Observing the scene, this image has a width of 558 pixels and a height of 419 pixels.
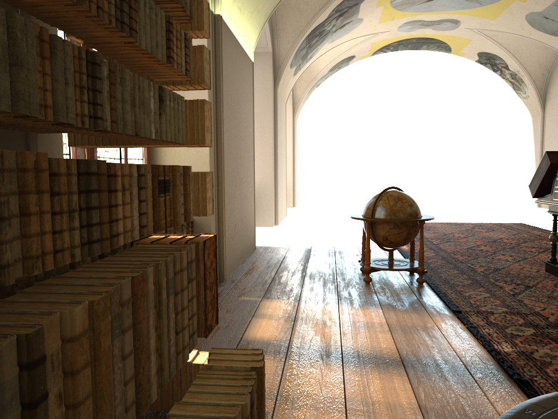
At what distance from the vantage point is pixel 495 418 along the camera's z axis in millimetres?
3286

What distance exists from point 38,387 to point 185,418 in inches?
42.3

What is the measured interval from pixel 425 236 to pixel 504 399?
9.03 metres

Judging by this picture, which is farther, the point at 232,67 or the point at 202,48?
the point at 232,67

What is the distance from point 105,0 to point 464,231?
13089 millimetres

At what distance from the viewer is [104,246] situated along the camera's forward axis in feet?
5.21

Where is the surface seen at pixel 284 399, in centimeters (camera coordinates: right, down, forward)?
(4, 133, 358)

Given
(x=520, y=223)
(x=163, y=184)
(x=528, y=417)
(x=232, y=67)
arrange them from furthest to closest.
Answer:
1. (x=520, y=223)
2. (x=232, y=67)
3. (x=163, y=184)
4. (x=528, y=417)

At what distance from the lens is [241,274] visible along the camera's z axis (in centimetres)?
796

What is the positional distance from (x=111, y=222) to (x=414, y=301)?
527 centimetres

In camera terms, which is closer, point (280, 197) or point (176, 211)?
point (176, 211)

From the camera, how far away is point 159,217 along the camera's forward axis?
2.15m

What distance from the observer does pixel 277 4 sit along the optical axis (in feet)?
33.6

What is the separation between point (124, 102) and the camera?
191 cm

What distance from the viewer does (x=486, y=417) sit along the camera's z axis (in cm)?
330

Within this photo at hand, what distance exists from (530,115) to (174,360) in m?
24.5

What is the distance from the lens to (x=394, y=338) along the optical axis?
4.86m

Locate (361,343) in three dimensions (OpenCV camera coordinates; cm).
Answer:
(81, 122, 475)

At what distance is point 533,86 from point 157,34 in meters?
22.9

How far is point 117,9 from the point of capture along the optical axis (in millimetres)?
1687

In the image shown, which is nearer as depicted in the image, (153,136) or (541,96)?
(153,136)

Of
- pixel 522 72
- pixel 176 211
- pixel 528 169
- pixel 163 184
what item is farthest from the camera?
pixel 528 169

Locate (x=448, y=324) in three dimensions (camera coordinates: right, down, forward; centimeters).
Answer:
(186, 115, 531)
